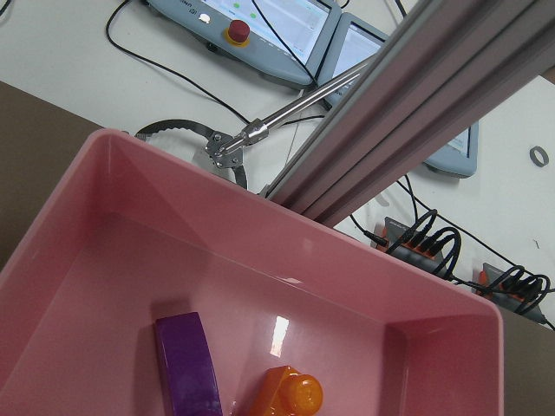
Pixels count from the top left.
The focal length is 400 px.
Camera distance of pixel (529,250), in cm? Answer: Approximately 68.8 centimetres.
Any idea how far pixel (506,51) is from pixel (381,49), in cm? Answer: Approximately 6.5 centimetres.
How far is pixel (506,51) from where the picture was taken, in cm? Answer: Approximately 18.1 centimetres.
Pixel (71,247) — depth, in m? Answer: Approximately 0.281 metres.
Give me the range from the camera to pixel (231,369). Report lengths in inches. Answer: Approximately 12.4 inches.
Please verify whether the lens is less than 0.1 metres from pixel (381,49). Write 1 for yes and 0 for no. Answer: 0
